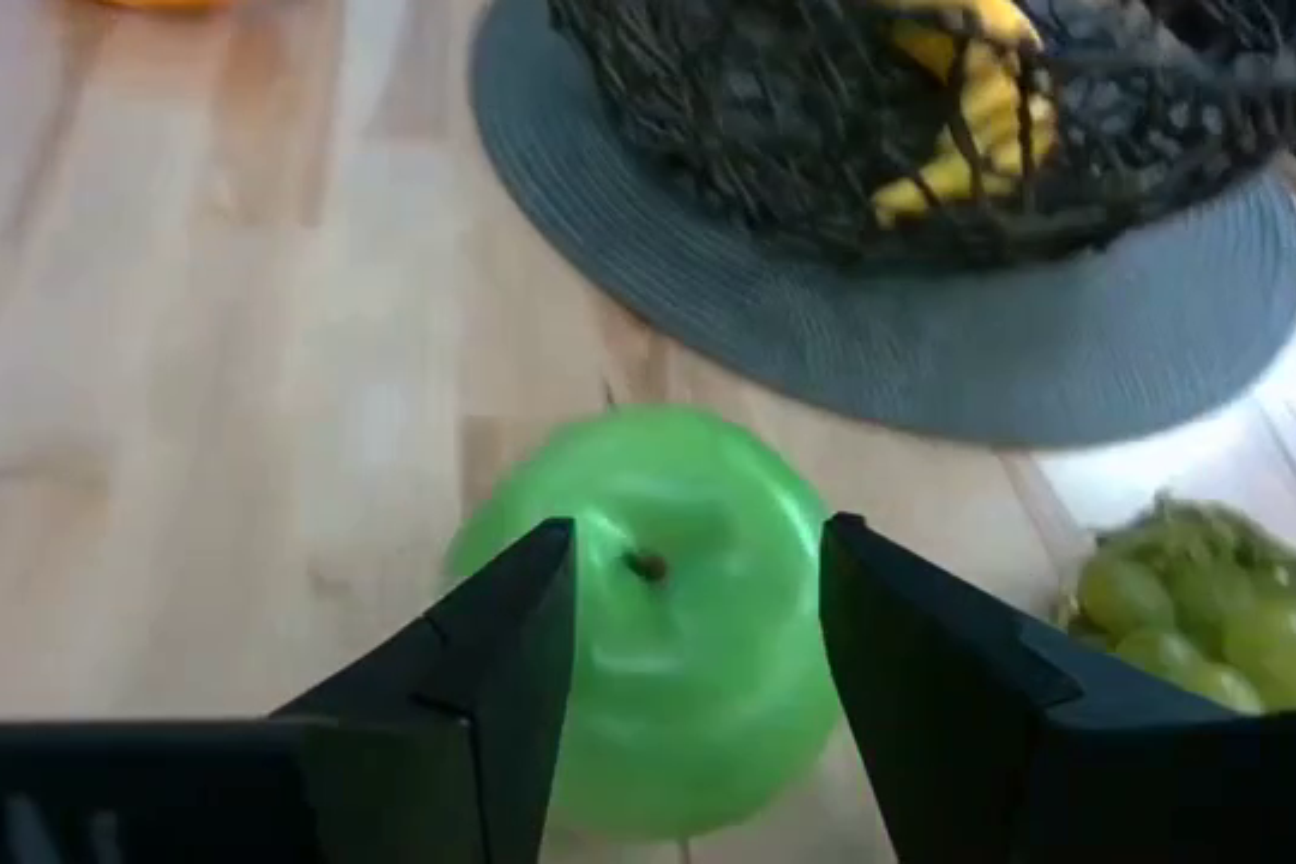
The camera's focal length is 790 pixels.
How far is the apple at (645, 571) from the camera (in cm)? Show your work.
Real size ~ 7.6 cm
Endpoints: (578, 421), (754, 813)
Size in pixels = sqrt((754 - 578)**2 + (813 - 421)**2) = 430 px
Distance from the camera = focal length * real size / size in pixels = 790 * 7.6 / 430 = 14.0 cm
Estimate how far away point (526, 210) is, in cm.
28.2
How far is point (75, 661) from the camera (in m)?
0.172
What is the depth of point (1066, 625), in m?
0.194
